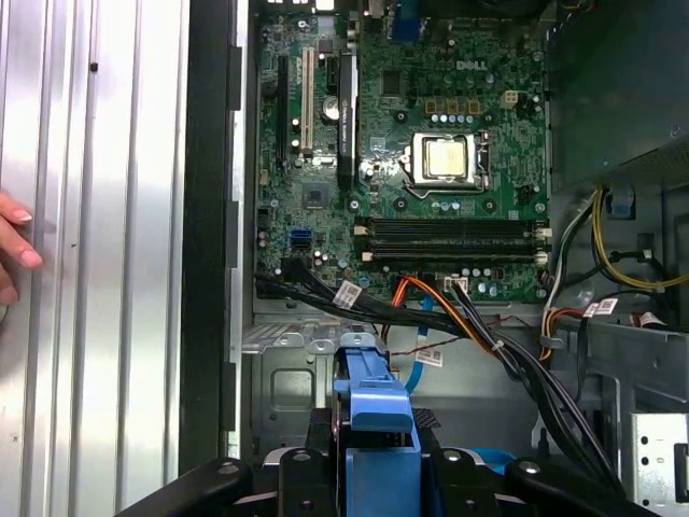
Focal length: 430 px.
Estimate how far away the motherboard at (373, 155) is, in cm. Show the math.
Physical size ~ 24.6 cm
Opposite edges: (259, 152), (545, 160)
Size in pixels = sqrt((545 - 259)**2 + (160 - 152)**2) = 286 px
Depth = focal length * physical size / size in pixels = 430 * 24.6 / 286 = 37.0 cm
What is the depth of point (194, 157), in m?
0.20
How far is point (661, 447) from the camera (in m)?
0.21
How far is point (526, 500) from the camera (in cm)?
9.8
